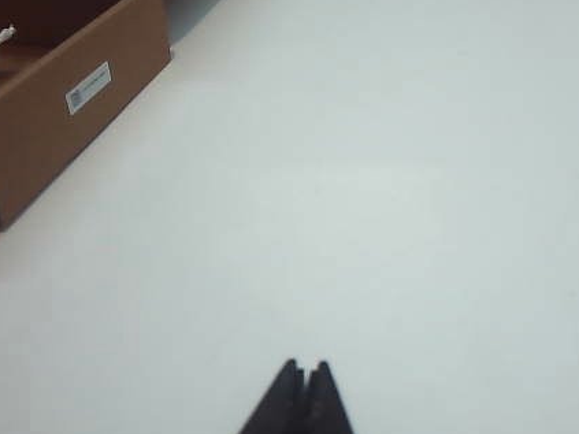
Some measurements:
Input: Along the approach direction, how far is the small white label past the fingertips (cm)?
Output: 26.6 cm
Input: does the gripper need to shift left to line up with the box @ x=89, y=44
(Y/N)
Output: Y
Input: Left of the end effector or right of it, where's the small white label?
Output: left
